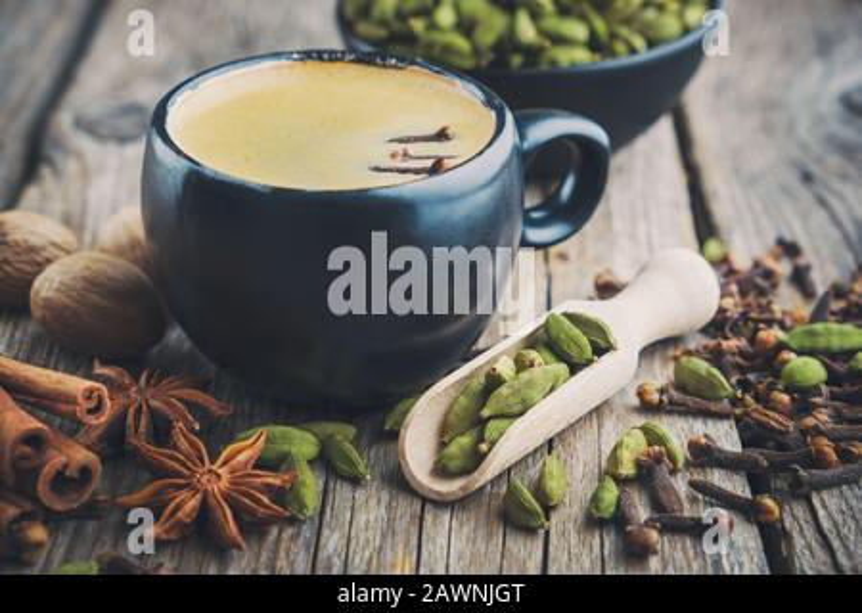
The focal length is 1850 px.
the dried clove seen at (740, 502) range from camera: 0.327 m.
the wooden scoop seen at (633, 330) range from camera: 0.356 m.
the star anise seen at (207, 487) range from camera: 0.320 m.
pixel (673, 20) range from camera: 0.425 m.
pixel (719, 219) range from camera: 0.433 m.
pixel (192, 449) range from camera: 0.330 m.
